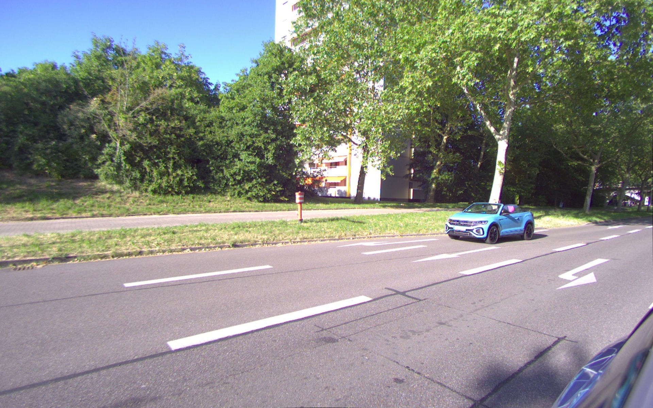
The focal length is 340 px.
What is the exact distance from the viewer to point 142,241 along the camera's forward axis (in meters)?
9.18

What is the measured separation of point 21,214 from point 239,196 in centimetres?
985

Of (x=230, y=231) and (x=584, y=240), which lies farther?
(x=584, y=240)

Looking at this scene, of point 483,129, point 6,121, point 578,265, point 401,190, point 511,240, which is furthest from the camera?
point 401,190

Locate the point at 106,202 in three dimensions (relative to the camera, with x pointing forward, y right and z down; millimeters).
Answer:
(15339, -9804, 94)

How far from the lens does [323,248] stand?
402 inches

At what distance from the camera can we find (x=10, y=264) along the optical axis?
715 cm

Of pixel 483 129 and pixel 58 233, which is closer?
pixel 58 233

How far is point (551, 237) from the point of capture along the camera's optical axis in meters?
14.2

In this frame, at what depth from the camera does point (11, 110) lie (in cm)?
1668

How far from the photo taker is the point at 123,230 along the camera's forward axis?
10286 millimetres

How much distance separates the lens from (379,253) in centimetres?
948

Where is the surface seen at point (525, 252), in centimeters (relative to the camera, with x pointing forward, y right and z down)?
(1021, 617, 151)

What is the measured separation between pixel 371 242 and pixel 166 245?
633cm

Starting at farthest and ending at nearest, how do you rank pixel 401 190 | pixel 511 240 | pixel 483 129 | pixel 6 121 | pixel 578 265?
pixel 401 190, pixel 483 129, pixel 6 121, pixel 511 240, pixel 578 265

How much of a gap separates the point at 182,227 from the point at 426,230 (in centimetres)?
996

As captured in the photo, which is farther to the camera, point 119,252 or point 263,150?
point 263,150

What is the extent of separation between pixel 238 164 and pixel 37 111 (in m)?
10.5

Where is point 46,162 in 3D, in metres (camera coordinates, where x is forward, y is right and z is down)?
(16.13, -13.19, -1.73)

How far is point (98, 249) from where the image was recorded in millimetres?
8307

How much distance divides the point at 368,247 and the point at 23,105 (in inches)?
727

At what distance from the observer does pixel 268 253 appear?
911 cm

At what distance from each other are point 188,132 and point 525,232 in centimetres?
1787
